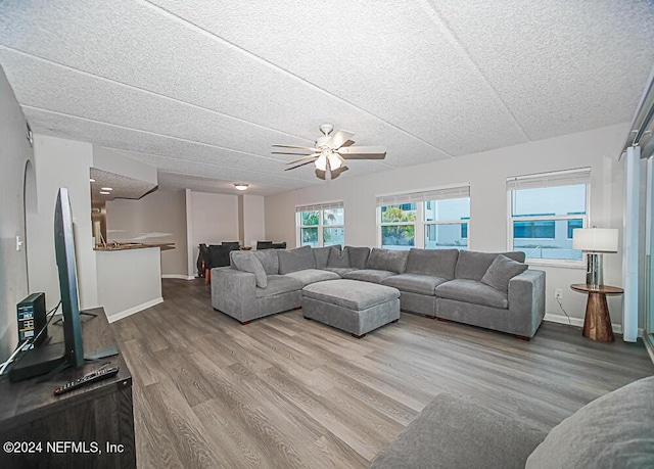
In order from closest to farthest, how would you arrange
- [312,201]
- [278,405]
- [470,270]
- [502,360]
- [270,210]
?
[278,405]
[502,360]
[470,270]
[312,201]
[270,210]

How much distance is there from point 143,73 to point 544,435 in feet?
9.84

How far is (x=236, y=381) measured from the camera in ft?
7.63

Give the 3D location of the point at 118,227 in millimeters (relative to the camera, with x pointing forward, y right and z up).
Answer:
(7566, -5824, 199)

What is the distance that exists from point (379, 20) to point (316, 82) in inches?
28.1

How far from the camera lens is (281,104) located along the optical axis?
8.12 ft

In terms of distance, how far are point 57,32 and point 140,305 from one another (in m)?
4.10

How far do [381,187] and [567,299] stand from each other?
3384mm

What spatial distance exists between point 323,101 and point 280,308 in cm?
302

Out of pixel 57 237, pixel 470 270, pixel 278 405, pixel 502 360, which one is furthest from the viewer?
pixel 470 270

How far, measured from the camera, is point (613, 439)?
56cm

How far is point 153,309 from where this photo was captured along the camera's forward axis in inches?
179

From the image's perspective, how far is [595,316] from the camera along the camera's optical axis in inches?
118

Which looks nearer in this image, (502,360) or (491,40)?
(491,40)

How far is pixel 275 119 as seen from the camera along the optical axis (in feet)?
9.14

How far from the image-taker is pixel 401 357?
2.73 m

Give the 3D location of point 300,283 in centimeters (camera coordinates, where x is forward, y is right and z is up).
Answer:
(448, -43, -81)

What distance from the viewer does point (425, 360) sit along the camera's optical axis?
2.66 meters

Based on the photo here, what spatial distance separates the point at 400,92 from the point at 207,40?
1491 mm

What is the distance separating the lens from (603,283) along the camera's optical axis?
3.25 meters

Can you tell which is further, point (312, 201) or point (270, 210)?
point (270, 210)

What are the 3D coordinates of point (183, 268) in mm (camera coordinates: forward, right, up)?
(7676, -4059, -953)

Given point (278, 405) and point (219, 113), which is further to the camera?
point (219, 113)
